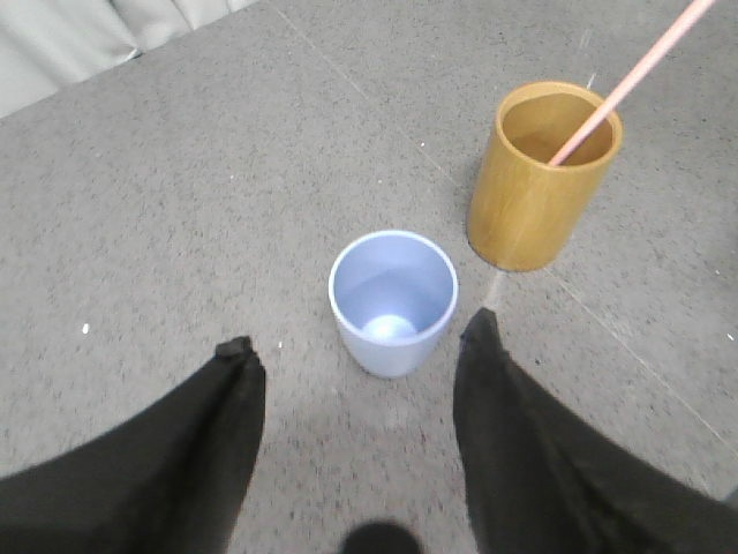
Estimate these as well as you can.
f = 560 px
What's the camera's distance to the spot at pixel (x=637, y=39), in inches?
23.7 inches
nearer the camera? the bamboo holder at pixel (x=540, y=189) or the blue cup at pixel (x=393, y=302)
the bamboo holder
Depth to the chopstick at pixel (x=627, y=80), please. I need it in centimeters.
32.5 centimeters
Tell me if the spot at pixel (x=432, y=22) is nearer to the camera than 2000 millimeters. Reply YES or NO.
YES
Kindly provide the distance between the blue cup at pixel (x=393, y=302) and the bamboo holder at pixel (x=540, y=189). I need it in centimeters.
13.3 centimeters
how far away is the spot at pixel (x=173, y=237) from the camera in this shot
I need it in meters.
0.486 meters
